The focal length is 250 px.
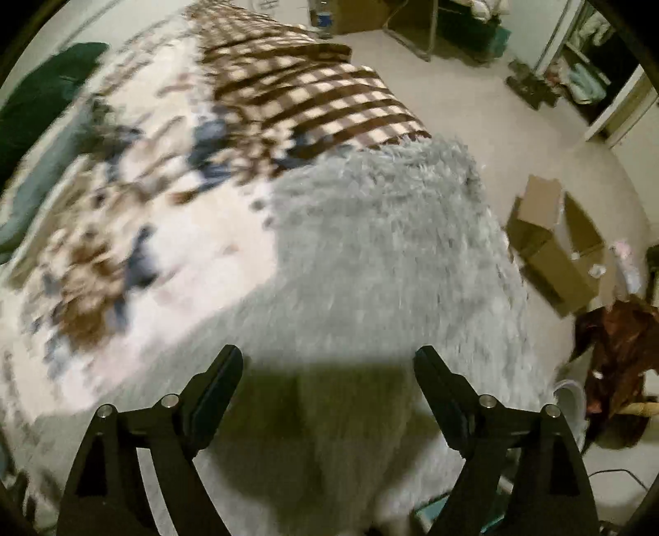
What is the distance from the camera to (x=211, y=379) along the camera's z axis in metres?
0.082

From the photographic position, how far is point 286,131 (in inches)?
9.97

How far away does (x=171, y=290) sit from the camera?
0.219 metres

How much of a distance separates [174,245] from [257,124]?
173mm

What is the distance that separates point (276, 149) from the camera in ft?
0.822

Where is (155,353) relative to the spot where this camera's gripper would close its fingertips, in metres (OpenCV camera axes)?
(-0.175, 0.038, 0.077)

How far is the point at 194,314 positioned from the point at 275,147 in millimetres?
196

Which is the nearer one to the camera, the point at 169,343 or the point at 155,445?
the point at 155,445

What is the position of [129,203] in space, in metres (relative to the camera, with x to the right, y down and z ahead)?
(-0.253, -0.099, 0.242)

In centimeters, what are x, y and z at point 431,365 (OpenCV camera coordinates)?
(4.2, 3.4, 9.2)

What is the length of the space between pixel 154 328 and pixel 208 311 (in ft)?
0.228

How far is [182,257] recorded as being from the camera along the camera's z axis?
226 mm

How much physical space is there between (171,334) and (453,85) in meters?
1.067

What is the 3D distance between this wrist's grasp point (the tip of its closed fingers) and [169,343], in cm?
17.6

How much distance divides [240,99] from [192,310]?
27.9 centimetres

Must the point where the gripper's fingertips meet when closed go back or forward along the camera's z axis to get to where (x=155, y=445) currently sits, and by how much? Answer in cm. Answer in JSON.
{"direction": "back", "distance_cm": 8.3}

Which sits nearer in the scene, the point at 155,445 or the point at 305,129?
the point at 155,445

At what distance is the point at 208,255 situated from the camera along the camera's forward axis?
0.226 meters

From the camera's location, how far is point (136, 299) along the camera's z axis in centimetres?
21.7

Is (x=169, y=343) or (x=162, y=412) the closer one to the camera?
(x=162, y=412)

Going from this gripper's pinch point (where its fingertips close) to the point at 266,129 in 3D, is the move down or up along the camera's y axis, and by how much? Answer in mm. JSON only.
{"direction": "up", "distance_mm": 215}

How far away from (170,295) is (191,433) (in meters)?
0.200

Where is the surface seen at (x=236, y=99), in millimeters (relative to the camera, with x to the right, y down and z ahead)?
(-123, -248, 268)

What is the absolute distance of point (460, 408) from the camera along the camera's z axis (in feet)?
0.211

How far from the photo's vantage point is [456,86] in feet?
2.081
